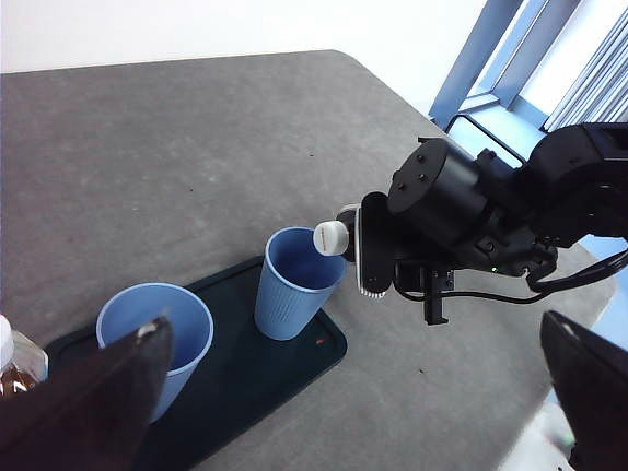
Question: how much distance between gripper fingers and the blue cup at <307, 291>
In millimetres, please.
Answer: Approximately 358 millimetres.

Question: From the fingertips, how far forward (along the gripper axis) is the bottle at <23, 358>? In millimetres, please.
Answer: Close to 120 millimetres.

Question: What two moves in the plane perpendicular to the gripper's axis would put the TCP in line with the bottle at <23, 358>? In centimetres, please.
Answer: The in-plane displacement from the gripper axis to the bottle at <23, 358> amounts to 18.3 centimetres to the left and 10.0 centimetres down.

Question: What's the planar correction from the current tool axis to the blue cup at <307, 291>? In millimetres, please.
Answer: Move the gripper 49 millimetres to the left and 169 millimetres down.

